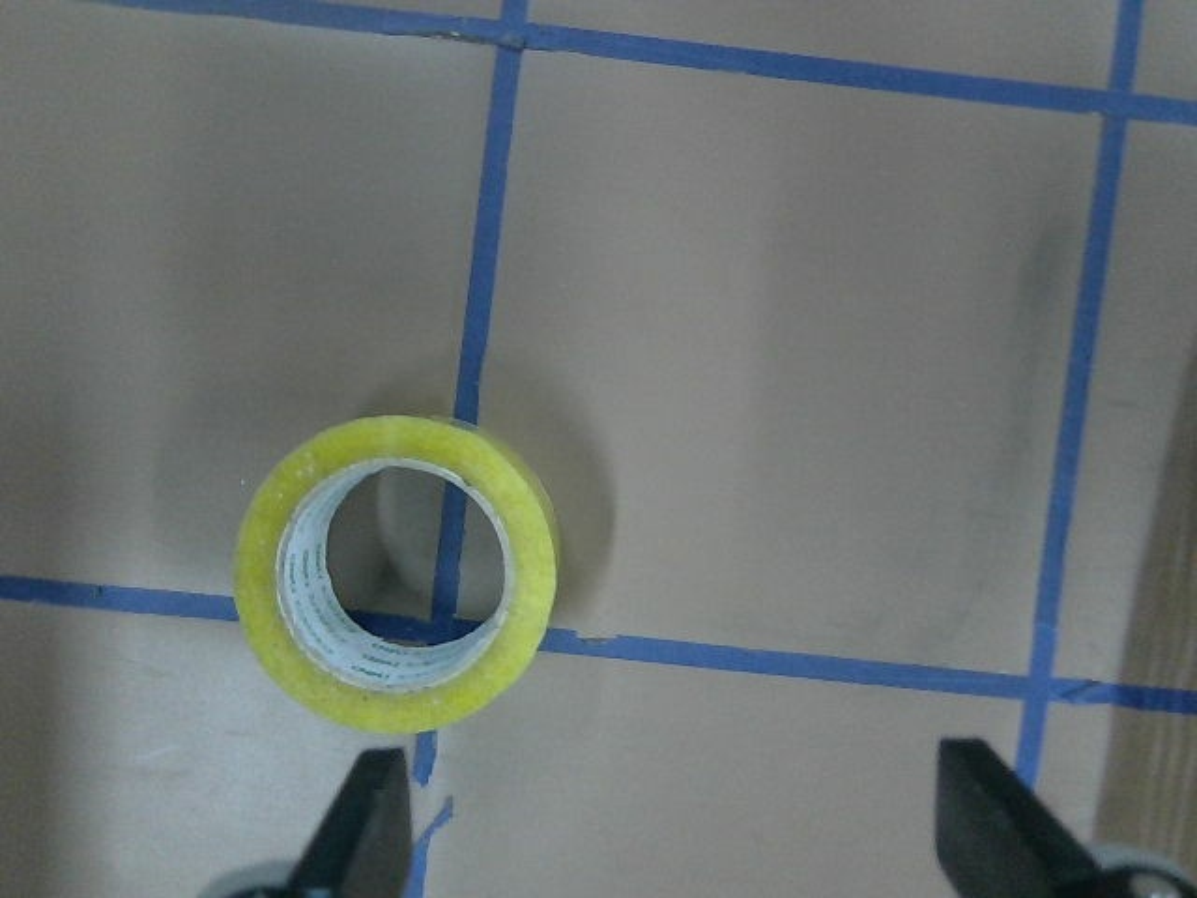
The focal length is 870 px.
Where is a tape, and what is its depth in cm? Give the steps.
Position in the image: (371, 683)
Edge pixels: (235, 560), (554, 589)
Apparent size = √((554 - 235)² + (589 - 560)²) = 320 px
True size ≈ 10.9 cm
Depth = focal length × true size / apparent size = 870 × 10.9 / 320 = 29.6 cm
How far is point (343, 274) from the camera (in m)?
0.341
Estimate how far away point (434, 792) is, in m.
0.352
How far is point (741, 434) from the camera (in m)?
0.346
